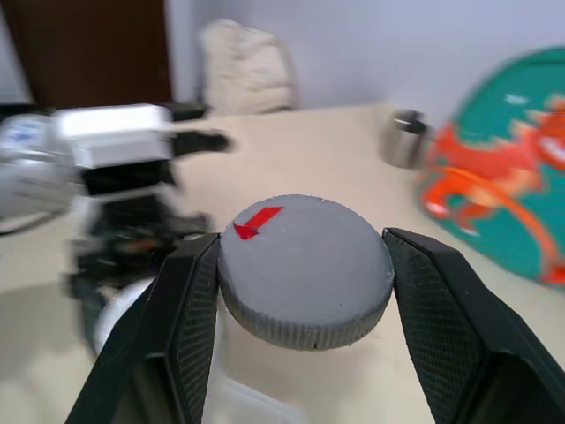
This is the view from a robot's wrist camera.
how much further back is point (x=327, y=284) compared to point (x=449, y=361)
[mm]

21 mm

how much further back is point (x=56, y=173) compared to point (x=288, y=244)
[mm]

132 mm

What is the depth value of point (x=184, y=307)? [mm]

67 mm

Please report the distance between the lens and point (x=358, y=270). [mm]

90 mm

